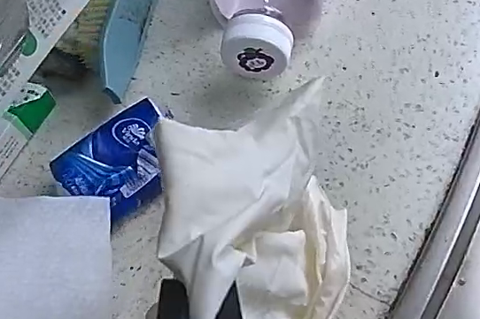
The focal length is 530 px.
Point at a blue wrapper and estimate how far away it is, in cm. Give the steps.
Location: (113, 163)
Edge pixels: (98, 127), (148, 201)
Size in the image = √((148 - 98)² + (201 - 127)²) = 89 px
Actual size ≈ 5.2 cm
Distance from the camera = focal length · actual size / size in the image = 530 · 5.2 / 89 = 31.0 cm
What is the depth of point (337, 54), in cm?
31.6
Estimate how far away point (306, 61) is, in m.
0.320
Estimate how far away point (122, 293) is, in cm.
28.0
